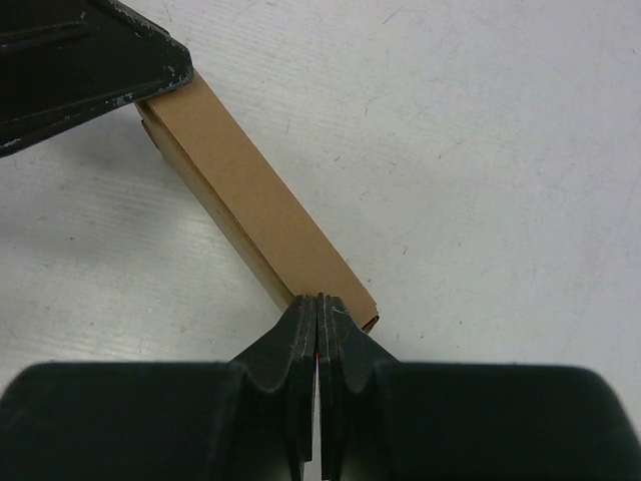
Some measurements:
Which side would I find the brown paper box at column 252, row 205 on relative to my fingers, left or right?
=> left
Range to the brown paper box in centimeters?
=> 14.7
